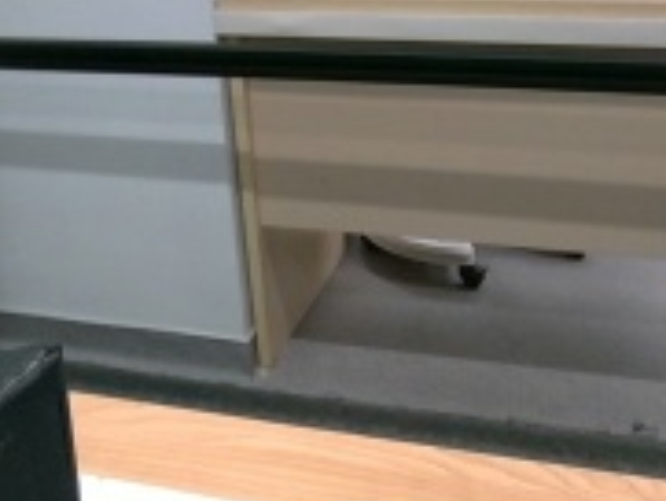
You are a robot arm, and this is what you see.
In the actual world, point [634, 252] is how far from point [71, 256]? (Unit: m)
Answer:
1.105 metres
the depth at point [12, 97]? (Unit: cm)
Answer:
156.3 centimetres
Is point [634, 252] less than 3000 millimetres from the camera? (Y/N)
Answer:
Y
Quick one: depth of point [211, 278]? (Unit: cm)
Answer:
160.6 centimetres
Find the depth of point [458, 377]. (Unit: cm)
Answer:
164.2 centimetres
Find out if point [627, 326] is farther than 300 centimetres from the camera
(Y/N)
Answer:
N
